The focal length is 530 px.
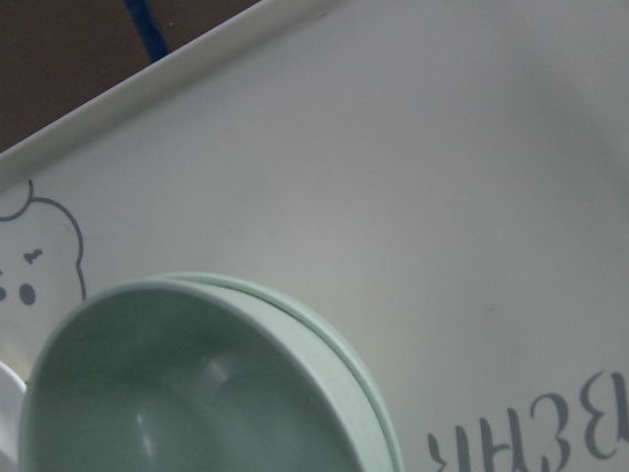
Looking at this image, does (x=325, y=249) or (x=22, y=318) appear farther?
(x=22, y=318)

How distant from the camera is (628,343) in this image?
0.194 meters

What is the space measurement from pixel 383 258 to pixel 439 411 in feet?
0.209

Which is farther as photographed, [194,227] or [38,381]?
[194,227]

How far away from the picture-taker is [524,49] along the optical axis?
0.652ft

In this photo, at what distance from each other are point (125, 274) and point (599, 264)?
19.6 cm

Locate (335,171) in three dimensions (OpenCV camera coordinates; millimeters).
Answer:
(9, -26, 217)

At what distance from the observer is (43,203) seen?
0.826ft

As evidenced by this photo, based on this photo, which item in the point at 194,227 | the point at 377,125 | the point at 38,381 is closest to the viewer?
the point at 38,381

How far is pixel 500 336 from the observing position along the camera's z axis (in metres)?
0.204

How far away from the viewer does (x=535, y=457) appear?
203 mm

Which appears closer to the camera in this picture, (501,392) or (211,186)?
(501,392)

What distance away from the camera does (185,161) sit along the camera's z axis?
9.19 inches

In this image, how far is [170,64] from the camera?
228 millimetres

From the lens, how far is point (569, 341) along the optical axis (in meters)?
0.199

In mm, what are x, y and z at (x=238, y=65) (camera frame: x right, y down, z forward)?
(-32, -72, 226)

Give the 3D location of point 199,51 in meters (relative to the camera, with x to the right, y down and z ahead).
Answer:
(-0.049, -0.078, 0.225)

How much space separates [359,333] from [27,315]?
6.32 inches

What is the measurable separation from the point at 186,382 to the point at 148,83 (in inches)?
5.02

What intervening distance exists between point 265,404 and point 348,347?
0.040 meters

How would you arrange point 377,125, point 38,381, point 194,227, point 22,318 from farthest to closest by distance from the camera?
point 22,318
point 194,227
point 377,125
point 38,381

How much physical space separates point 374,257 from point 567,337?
77 millimetres

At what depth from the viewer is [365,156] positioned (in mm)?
214
